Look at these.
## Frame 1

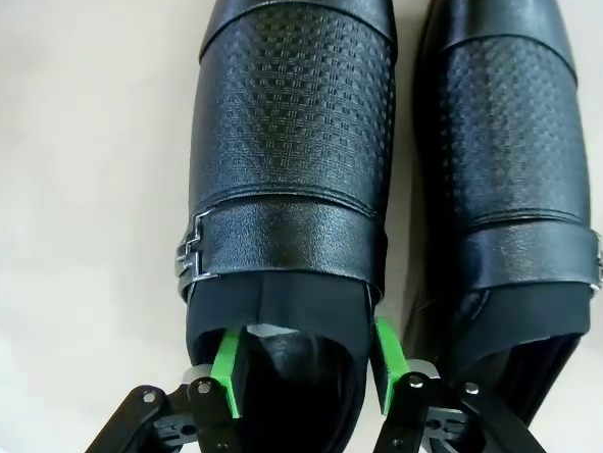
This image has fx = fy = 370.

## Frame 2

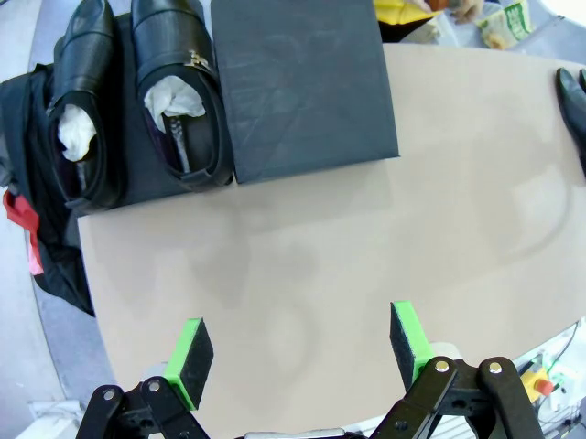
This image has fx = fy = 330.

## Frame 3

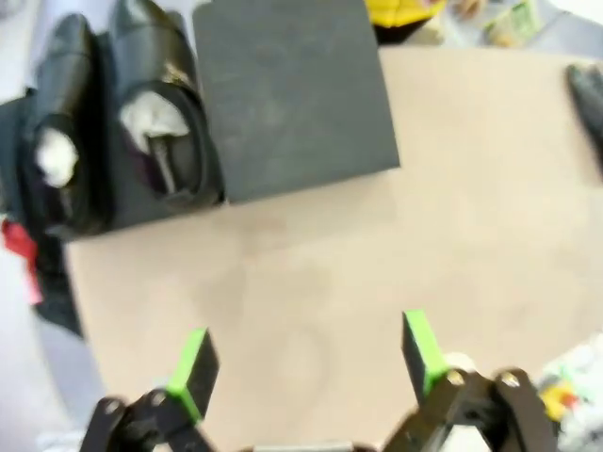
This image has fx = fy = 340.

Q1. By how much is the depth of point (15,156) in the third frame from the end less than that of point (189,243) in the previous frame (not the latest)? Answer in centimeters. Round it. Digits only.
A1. 26

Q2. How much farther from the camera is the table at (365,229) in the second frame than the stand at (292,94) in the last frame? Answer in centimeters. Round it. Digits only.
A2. 11

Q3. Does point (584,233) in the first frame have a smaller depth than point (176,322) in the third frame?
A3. yes

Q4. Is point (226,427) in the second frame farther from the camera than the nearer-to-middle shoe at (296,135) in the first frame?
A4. yes

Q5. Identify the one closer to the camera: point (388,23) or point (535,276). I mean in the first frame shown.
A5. point (535,276)

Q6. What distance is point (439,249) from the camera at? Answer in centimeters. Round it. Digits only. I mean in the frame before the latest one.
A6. 49

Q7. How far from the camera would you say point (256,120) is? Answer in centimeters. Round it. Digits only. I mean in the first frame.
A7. 11

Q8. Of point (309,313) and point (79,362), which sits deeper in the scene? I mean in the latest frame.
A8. point (79,362)

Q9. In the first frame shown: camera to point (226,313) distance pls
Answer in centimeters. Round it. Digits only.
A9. 11

